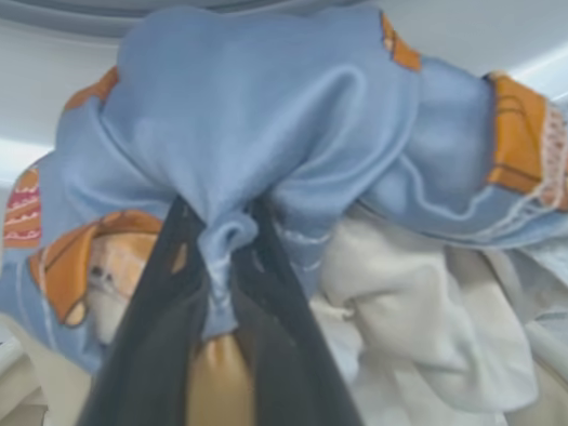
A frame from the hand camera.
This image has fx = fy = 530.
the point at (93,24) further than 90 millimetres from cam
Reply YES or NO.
YES.
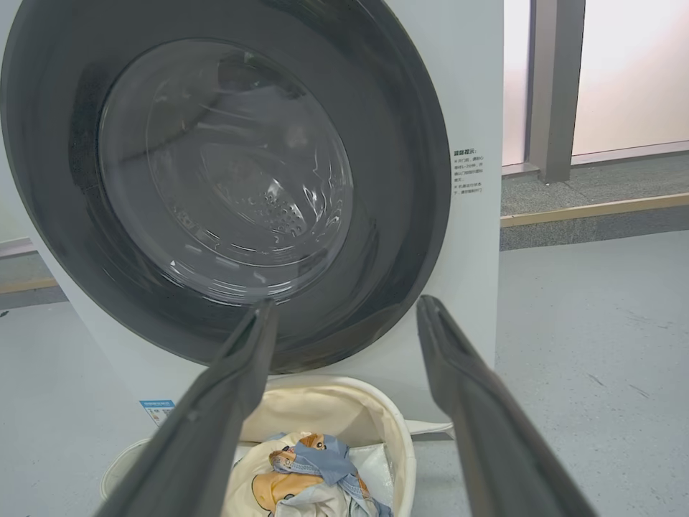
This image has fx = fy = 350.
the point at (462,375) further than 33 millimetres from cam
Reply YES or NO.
YES.
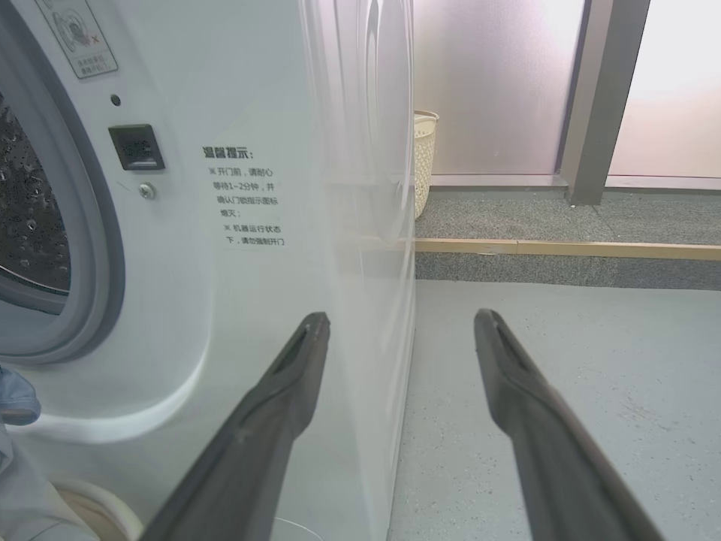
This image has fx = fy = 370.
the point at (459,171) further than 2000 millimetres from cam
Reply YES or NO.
NO.
